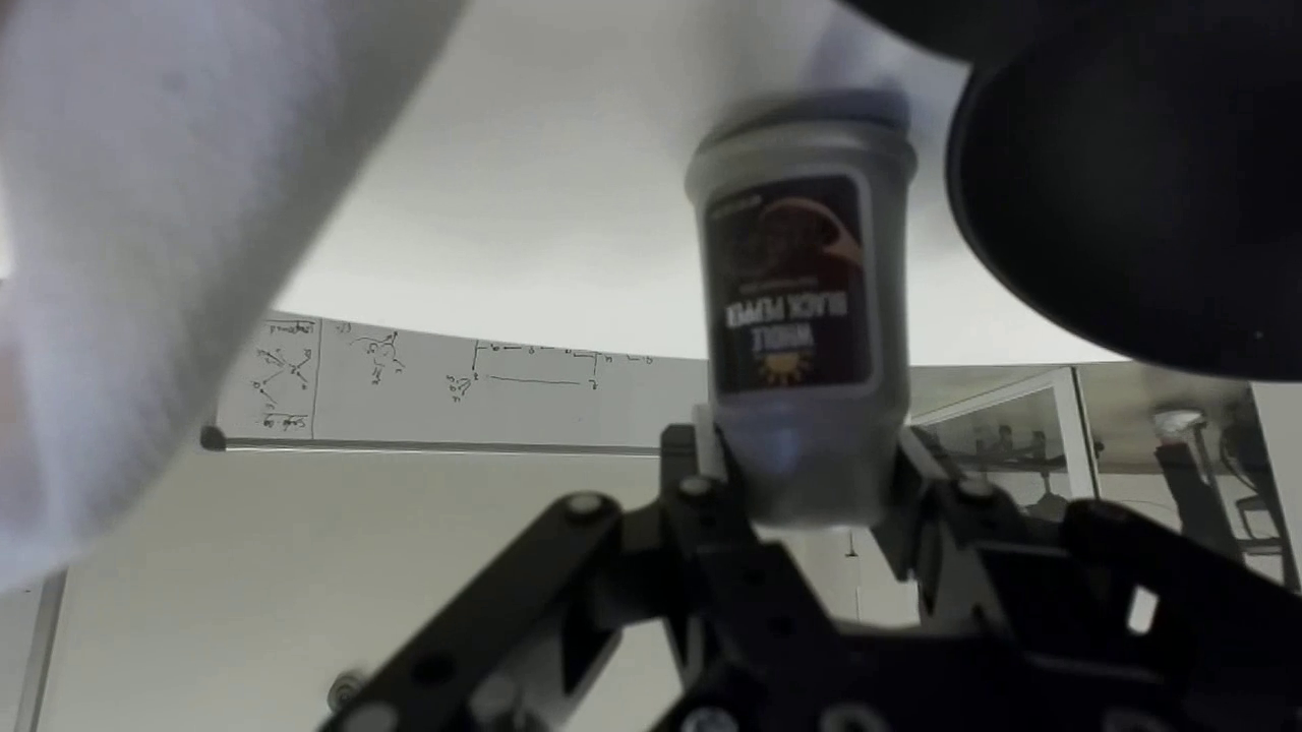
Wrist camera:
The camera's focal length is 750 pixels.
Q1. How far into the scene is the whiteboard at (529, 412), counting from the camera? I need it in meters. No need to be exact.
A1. I'd say 1.38 m.

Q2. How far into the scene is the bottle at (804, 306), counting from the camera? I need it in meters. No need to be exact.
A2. I'd say 0.14 m.

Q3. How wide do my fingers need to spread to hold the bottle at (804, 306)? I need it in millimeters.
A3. 37 mm, roughly.

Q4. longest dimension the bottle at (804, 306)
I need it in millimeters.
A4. Roughly 78 mm at its longest.

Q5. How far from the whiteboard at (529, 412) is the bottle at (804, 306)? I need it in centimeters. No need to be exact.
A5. Straight line: 127 cm.

